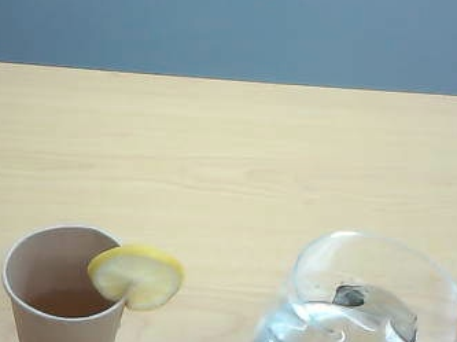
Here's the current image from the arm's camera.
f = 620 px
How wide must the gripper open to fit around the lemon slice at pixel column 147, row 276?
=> 51 millimetres
